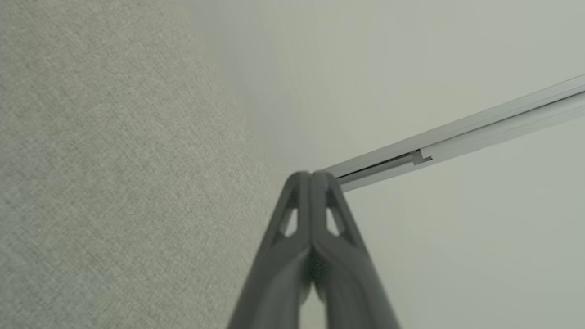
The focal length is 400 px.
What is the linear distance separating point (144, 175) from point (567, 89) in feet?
2.262

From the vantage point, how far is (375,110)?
71.6cm

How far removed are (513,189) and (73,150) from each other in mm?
747

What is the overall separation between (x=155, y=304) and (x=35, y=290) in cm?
6.4

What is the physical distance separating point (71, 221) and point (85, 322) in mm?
47

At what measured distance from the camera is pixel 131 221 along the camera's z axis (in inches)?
8.91

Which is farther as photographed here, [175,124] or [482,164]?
[482,164]

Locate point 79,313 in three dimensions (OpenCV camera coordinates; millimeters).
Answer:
(-94, 66, 184)

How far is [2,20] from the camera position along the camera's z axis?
200 millimetres

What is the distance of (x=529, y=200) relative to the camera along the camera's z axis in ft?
2.411

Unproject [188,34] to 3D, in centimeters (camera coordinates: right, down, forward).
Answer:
(-9.3, -11.8, 36.5)

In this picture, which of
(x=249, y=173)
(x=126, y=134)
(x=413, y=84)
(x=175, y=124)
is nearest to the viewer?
(x=126, y=134)

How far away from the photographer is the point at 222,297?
10.61 inches

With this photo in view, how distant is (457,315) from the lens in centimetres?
89.9

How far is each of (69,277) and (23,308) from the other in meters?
0.023

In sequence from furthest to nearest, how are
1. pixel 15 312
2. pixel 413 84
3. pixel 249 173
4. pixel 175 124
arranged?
pixel 413 84 → pixel 249 173 → pixel 175 124 → pixel 15 312

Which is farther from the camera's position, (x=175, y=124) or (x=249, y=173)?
(x=249, y=173)

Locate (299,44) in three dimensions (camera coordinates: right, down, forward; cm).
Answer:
(1.2, -21.0, 69.0)

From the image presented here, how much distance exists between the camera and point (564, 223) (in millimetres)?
741

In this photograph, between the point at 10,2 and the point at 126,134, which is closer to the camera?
the point at 10,2

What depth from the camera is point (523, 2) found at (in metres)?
0.589

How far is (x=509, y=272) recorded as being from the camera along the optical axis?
0.818 meters

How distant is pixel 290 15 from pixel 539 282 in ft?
2.446
